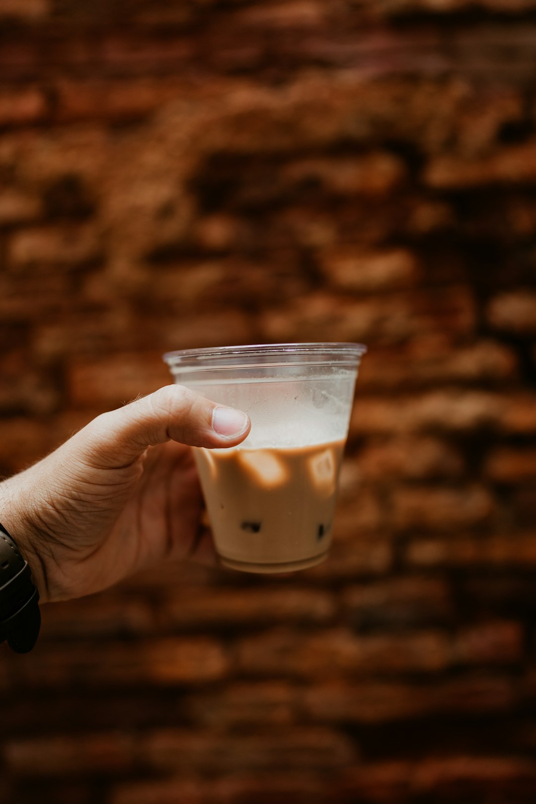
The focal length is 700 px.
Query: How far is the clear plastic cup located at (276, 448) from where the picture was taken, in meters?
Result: It's roughly 0.306 meters from the lens.
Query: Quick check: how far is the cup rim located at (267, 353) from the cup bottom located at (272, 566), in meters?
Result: About 0.103 meters.
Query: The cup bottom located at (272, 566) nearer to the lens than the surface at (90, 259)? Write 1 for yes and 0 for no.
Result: 1
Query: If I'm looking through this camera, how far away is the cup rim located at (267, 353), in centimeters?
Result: I'd estimate 29.8 centimeters.
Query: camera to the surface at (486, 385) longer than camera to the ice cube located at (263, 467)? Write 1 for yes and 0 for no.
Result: 1
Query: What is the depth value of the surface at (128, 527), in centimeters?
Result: Roughly 38.7 centimeters.
